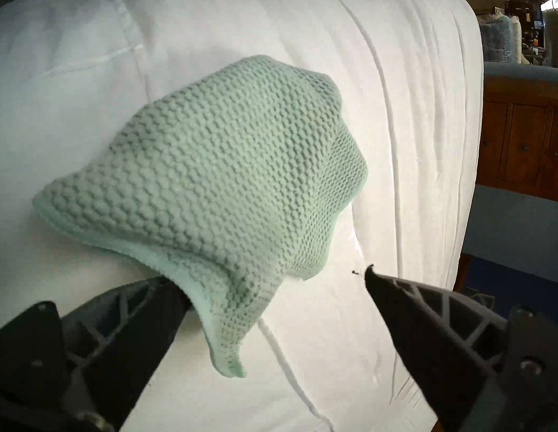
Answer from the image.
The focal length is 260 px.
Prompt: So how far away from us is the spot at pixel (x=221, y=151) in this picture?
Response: 12.8 cm

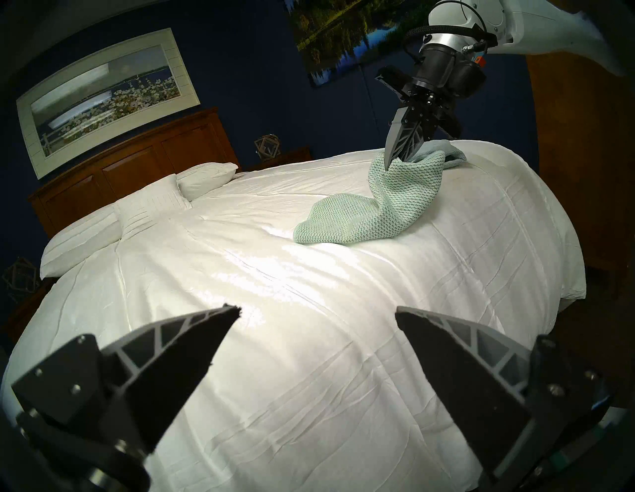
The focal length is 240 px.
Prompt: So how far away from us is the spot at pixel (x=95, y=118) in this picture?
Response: 142.5 cm

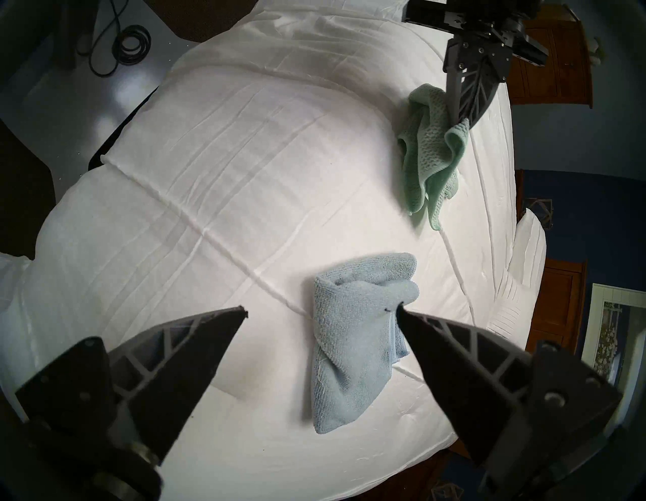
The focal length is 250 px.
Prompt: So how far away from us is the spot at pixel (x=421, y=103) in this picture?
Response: 27.4 cm

